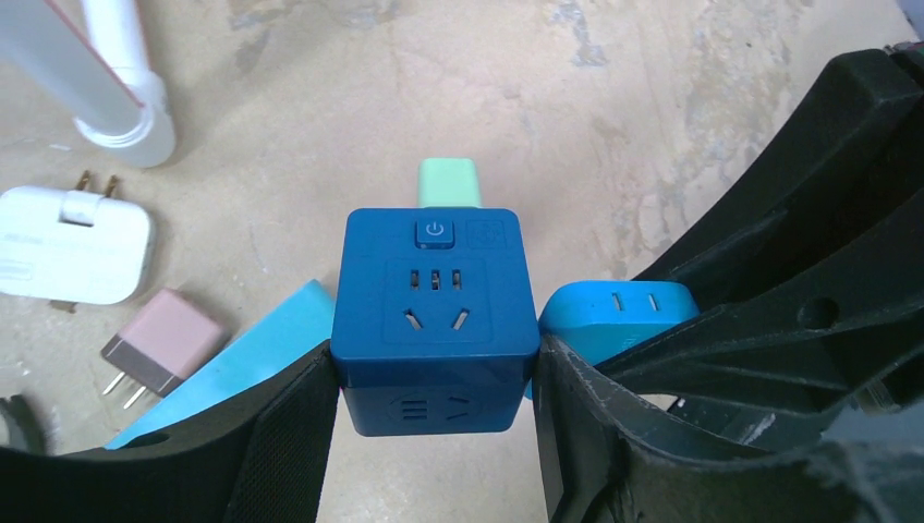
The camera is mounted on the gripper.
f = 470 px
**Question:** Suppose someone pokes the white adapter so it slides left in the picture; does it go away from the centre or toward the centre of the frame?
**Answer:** Away from the centre

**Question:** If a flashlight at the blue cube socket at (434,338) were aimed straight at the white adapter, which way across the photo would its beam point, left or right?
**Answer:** Left

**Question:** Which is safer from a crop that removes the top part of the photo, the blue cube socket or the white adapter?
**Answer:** The blue cube socket

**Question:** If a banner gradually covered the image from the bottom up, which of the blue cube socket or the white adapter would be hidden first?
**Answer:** The blue cube socket

